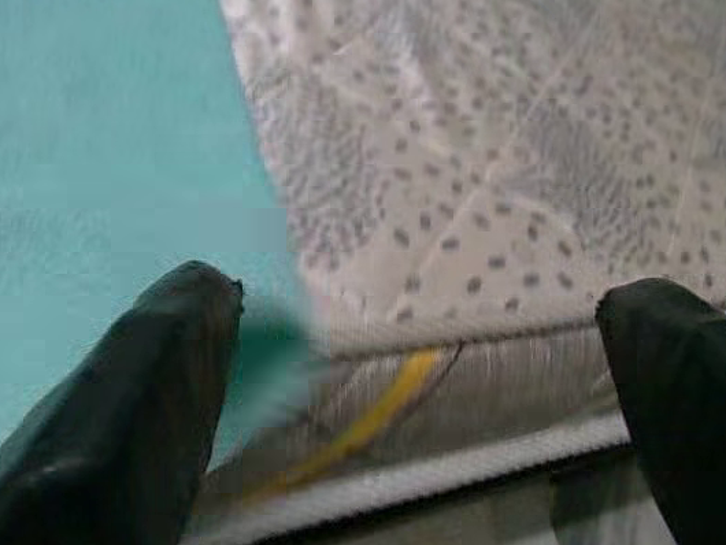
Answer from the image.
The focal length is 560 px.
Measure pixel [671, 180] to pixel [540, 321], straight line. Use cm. Roughly 16.4 centimetres
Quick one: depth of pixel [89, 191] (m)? Roughly 0.187 metres
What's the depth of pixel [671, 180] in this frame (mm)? Roughly 327 millimetres
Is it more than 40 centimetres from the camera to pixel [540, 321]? No
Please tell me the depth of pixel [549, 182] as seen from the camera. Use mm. Roughly 284 millimetres
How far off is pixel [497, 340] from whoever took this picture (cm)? Roughly 22.0 centimetres
